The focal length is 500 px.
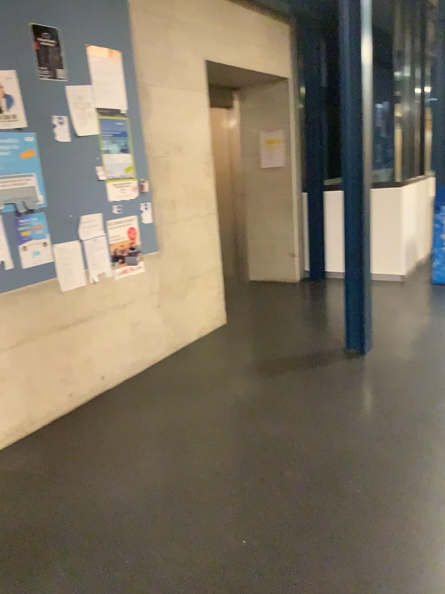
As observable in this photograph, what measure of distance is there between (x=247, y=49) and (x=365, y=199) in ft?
7.08

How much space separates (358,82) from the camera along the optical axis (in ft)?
10.9

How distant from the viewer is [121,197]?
3426mm

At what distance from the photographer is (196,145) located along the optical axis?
4087 mm

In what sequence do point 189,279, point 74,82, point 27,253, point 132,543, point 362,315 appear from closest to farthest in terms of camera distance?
point 132,543 < point 27,253 < point 74,82 < point 362,315 < point 189,279

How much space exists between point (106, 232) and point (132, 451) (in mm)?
1451

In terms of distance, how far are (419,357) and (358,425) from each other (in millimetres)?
1117

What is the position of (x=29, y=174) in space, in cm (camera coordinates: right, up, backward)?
(-108, 69, -280)

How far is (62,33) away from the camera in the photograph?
292cm

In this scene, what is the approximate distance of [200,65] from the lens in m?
4.04

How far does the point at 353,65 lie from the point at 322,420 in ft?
7.57

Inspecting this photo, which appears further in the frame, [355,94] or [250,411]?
[355,94]

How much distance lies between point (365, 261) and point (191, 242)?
143cm

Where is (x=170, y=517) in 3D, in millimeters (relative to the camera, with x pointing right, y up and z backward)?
(-224, -943, -2158)

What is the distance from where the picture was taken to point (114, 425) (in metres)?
2.97

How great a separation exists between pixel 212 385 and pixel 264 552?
154 centimetres

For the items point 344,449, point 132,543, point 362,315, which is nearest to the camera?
point 132,543

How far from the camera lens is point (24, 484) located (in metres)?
2.46

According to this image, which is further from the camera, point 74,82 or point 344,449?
point 74,82

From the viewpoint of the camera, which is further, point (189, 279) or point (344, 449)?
point (189, 279)

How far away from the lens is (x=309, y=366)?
3615 mm

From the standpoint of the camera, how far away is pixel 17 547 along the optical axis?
2048 mm

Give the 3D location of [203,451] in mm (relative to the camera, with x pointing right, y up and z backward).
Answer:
(-101, -812, -2645)
